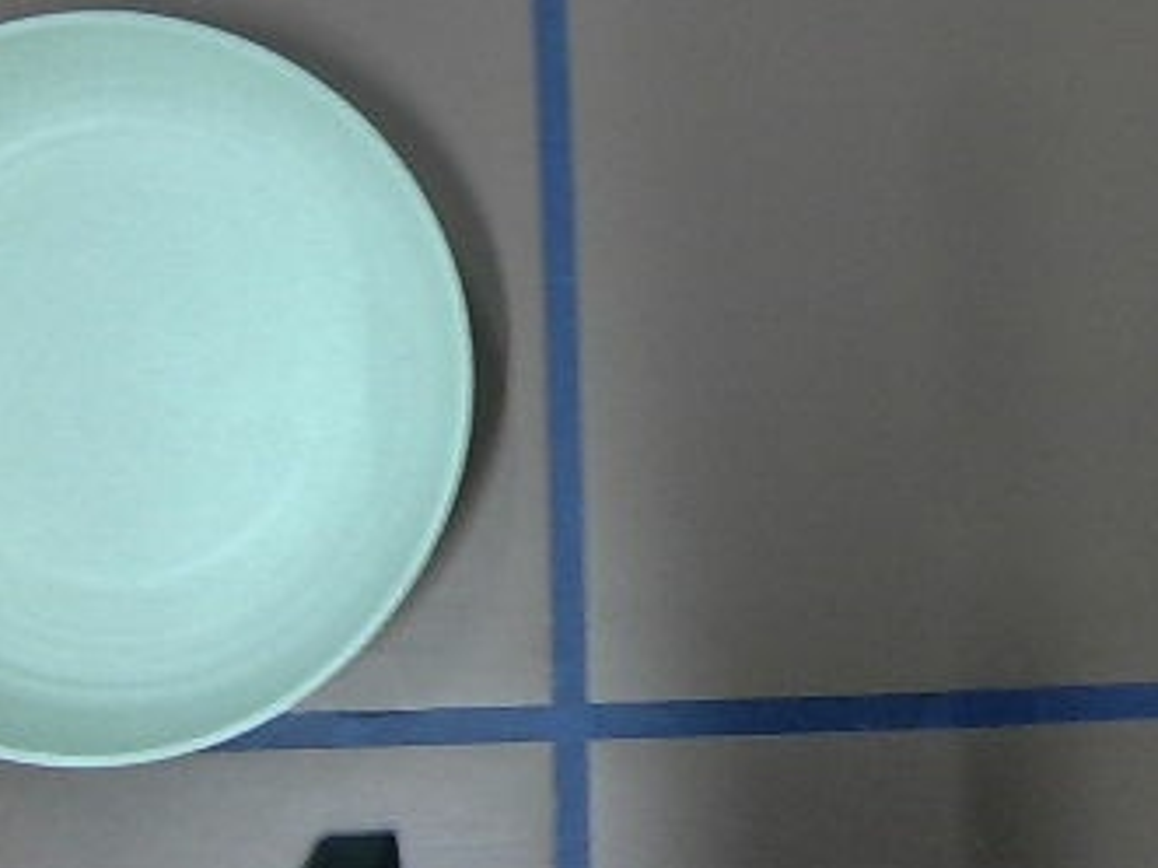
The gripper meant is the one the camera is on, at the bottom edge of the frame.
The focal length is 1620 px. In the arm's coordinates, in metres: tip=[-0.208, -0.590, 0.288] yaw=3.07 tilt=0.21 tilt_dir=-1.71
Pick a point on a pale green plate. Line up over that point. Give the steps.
Pale green plate: at (96, 348)
Going straight down, the gripper lands at: (792, 592)
Error right in the image: about -0.195 m
Error up in the image: about 0.069 m
Image right, in the arm's axes = (cos(yaw), sin(yaw)) = (cos(3.07), sin(3.07)) = (-0.997, 0.072)
Image up, in the arm's axes = (-sin(yaw), cos(yaw)) = (-0.072, -0.997)
Move = error right * image right + error up * image up = -0.195 * (-0.997, 0.072) + 0.069 * (-0.072, -0.997) = (0.189, -0.083) m
Goal = tip + move = (-0.208, -0.590) + (0.189, -0.083) = (-0.019, -0.673) m
Length of the move = sqrt(0.189^2 + (-0.083)^2) = 0.206 m
Lined up already (within 0.02 m)? 0.206 >= 0.02, so no
